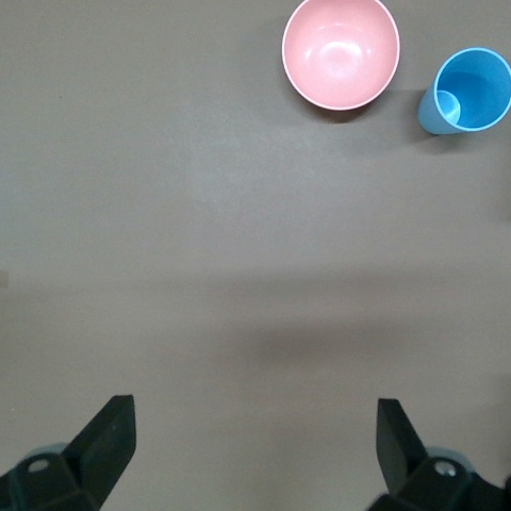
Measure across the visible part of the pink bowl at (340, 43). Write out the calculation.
True span ≈ 13.5 cm
Edges: (282, 55), (398, 55)
Apparent span = 398 - 282 = 116 px
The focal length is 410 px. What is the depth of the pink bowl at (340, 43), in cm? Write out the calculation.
Distance from the camera = focal length · true span / apparent span = 410 · 13.5 / 116 = 47.7 cm
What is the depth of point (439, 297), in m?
0.558
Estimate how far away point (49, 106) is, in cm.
53.8
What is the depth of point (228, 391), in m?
0.581
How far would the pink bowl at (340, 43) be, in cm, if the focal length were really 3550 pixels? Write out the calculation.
Distance from the camera = focal length · true span / apparent span = 3550 · 13.5 / 116 = 413.1 cm
